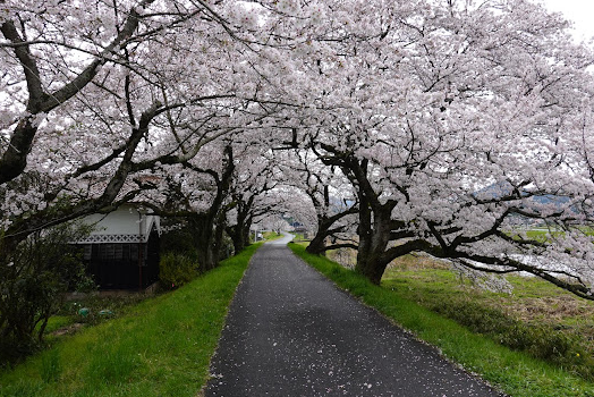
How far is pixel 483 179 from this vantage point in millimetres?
8419

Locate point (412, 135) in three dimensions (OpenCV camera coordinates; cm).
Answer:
(252, -138, 841)

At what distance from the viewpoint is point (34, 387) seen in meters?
4.52

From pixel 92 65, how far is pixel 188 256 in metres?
15.6

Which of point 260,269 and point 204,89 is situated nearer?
point 204,89

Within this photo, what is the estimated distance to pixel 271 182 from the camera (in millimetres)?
23925

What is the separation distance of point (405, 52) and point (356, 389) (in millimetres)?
7920

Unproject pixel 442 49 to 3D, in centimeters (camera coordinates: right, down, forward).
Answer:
(387, -396, 1013)

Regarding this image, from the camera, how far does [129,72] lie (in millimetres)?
6720

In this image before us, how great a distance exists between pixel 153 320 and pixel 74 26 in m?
5.25

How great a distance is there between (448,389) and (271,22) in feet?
16.0

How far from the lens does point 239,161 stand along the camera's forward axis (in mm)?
15352

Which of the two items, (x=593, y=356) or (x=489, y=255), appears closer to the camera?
(x=593, y=356)

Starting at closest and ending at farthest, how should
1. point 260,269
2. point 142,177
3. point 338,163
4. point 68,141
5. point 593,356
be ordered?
point 593,356 < point 68,141 < point 338,163 < point 142,177 < point 260,269

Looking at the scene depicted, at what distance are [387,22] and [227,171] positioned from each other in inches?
286

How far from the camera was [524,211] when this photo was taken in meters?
8.13

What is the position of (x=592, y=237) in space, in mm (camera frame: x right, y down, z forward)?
(5377, 710, 6924)

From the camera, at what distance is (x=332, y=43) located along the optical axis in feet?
23.7

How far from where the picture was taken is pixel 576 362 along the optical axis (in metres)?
6.87

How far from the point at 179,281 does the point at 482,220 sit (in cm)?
1190

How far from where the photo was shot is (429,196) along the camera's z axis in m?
9.23

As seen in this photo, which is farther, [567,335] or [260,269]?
[260,269]

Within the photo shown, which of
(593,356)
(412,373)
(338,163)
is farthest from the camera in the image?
(338,163)
